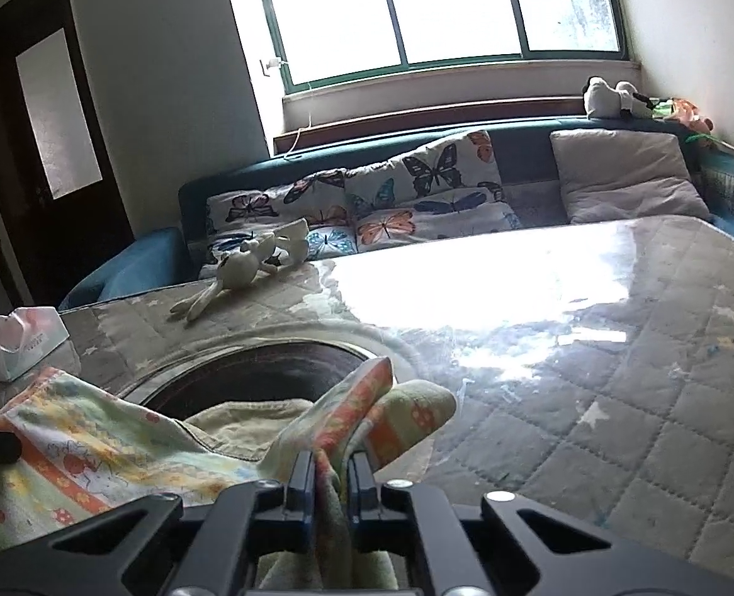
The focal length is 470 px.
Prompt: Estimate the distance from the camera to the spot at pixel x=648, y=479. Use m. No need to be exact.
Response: approx. 0.2 m

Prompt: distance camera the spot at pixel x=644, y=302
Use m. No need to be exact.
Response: approx. 0.4 m

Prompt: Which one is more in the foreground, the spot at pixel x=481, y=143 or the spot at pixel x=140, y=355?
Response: the spot at pixel x=140, y=355

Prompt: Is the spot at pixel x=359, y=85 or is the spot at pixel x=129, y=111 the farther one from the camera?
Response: the spot at pixel x=359, y=85

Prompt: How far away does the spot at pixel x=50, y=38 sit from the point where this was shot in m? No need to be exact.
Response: approx. 1.9 m

